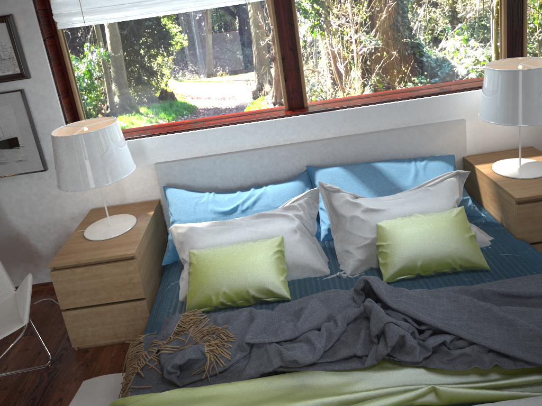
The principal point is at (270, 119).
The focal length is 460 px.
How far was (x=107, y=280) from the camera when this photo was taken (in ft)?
7.44

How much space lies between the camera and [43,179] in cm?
279

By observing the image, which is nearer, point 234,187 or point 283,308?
point 283,308

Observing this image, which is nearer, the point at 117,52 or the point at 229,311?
the point at 229,311

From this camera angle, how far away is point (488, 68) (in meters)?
2.38

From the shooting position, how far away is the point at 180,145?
2.76m

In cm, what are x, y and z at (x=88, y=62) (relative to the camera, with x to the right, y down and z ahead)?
(-109, -34, 276)

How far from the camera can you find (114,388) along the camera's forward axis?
2085 mm

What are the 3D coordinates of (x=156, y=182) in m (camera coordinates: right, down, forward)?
(-0.70, 0.38, 2.82)

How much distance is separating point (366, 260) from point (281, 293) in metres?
0.44

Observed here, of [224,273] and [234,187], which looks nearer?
[224,273]

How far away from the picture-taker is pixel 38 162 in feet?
8.96

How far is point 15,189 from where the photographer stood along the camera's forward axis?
2.80m

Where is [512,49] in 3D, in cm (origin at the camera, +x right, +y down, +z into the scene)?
(147, -43, 281)

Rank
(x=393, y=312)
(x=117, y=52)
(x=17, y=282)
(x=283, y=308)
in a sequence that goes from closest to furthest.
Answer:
(x=393, y=312)
(x=283, y=308)
(x=117, y=52)
(x=17, y=282)

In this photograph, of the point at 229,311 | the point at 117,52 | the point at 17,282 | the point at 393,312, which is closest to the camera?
the point at 393,312

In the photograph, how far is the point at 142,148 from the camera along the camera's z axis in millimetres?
2761

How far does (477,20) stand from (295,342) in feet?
6.95

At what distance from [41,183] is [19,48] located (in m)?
0.82

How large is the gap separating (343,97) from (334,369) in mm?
1649

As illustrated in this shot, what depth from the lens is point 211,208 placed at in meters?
2.54

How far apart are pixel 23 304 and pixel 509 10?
3.06m

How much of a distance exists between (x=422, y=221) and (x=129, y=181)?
1.70 metres
